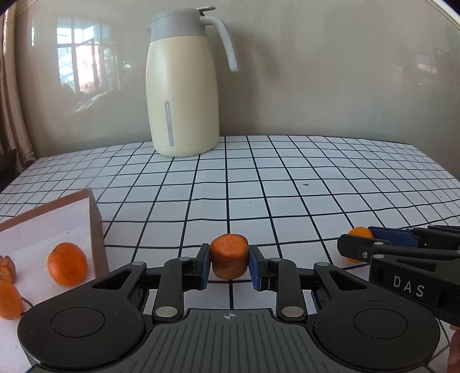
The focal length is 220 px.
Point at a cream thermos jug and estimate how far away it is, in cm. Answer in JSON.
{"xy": [182, 100], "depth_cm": 32.2}
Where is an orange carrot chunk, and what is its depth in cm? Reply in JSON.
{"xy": [229, 260], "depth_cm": 13.6}
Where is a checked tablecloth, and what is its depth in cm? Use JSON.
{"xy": [287, 186], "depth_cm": 29.3}
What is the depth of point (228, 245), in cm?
14.4
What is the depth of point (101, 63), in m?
0.378
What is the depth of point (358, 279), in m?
0.074
